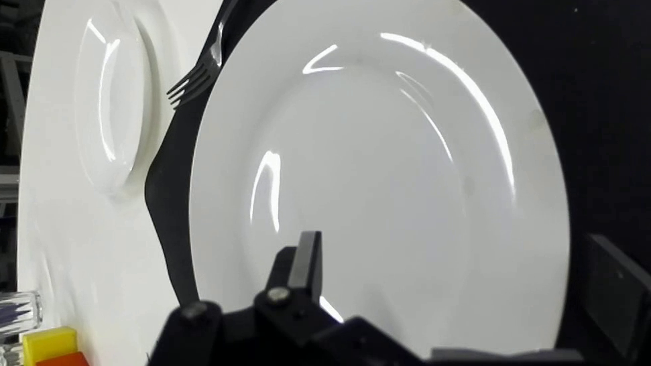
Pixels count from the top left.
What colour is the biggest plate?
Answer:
White
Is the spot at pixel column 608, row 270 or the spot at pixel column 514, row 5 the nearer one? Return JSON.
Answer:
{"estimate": "spot at pixel column 608, row 270"}
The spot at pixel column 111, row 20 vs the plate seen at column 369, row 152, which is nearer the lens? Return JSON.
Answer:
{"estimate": "plate seen at column 369, row 152"}
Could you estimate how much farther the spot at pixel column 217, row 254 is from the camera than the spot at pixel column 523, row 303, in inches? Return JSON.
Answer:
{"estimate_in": 5.6}
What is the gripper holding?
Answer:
Nothing that can be seen
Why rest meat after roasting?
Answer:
Resting helps the meat keep its juices when it is cut.
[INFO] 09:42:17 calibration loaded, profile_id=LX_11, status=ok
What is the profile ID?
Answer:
The profile ID is LX_11.
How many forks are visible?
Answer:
One fork
